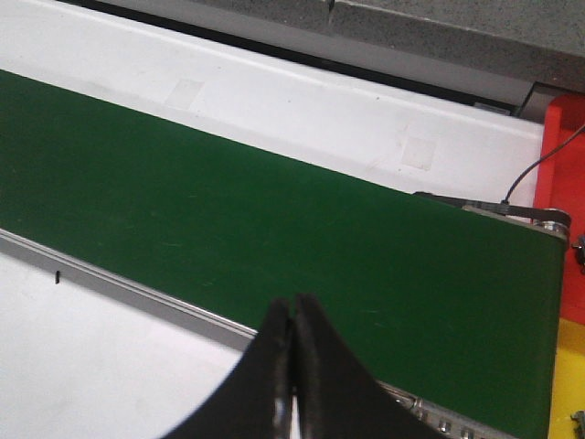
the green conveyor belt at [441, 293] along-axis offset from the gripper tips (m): 0.18
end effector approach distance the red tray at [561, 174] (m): 0.34
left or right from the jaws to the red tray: right
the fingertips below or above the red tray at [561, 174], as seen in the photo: below
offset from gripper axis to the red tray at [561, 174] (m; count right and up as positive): (+0.26, -0.05)
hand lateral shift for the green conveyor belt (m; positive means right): +0.10
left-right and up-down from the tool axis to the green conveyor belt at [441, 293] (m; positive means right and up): (+0.10, -0.09)
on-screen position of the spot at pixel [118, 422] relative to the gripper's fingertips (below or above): below
